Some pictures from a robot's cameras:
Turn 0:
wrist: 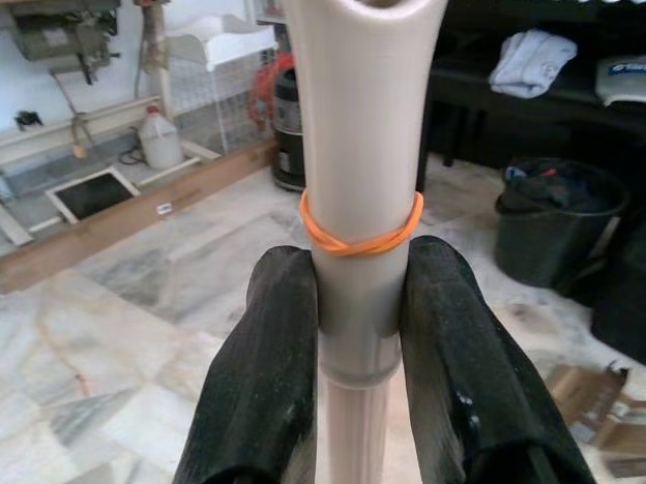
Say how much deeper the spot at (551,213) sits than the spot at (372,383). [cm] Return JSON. {"value_cm": 84.5}
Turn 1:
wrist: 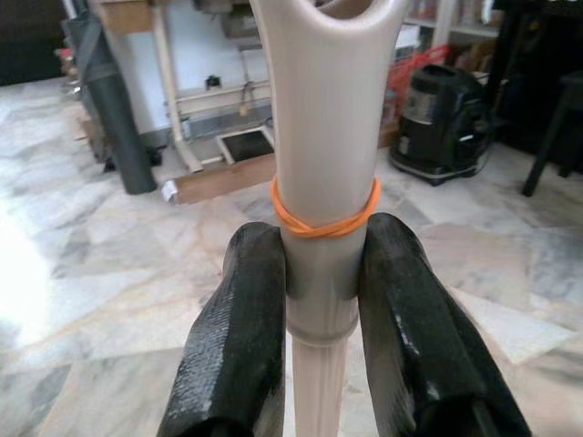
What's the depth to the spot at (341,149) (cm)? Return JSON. {"value_cm": 6.7}
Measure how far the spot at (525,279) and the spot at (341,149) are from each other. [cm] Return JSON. {"value_cm": 120.6}
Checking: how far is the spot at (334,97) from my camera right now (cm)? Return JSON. {"value_cm": 6.2}
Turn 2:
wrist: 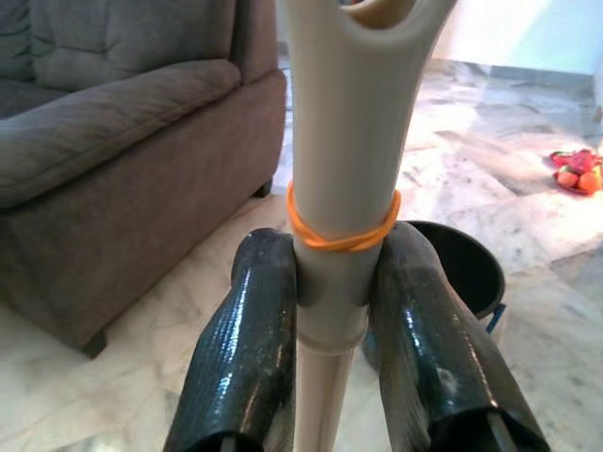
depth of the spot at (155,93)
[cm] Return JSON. {"value_cm": 83.5}
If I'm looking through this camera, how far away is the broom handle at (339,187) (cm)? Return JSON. {"value_cm": 6.8}
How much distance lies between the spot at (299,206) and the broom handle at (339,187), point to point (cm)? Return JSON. {"value_cm": 1.0}
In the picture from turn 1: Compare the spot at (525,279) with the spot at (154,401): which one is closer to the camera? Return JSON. {"value": "spot at (154,401)"}
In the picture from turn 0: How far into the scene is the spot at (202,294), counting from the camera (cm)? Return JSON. {"value_cm": 115.9}
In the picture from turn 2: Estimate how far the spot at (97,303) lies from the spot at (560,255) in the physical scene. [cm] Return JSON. {"value_cm": 129.9}
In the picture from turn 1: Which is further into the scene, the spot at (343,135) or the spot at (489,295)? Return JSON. {"value": "spot at (489,295)"}
